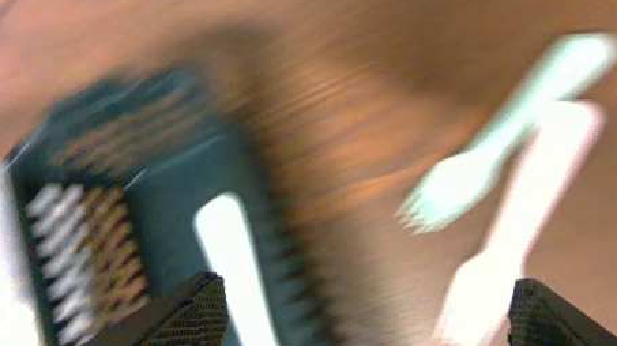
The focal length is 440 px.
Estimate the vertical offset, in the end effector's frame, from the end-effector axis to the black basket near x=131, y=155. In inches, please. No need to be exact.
2 inches down
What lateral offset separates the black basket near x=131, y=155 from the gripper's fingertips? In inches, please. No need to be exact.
6 inches left
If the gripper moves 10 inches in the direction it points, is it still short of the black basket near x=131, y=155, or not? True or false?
false
